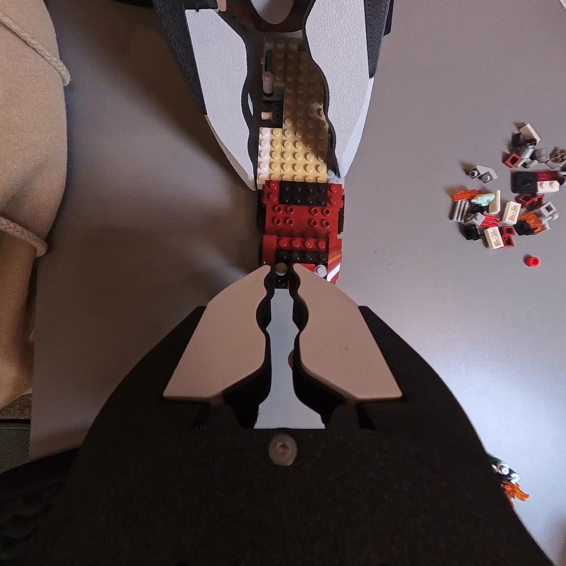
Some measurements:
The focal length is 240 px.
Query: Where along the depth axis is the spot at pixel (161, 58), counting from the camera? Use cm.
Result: 18.6 cm
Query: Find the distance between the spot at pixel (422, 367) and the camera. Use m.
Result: 0.071 m
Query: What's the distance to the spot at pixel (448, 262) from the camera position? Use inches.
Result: 7.3 in
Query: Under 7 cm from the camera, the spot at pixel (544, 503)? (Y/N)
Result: N
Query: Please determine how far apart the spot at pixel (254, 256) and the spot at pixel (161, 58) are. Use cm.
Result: 17.2 cm
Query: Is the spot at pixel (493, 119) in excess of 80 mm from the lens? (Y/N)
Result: Y
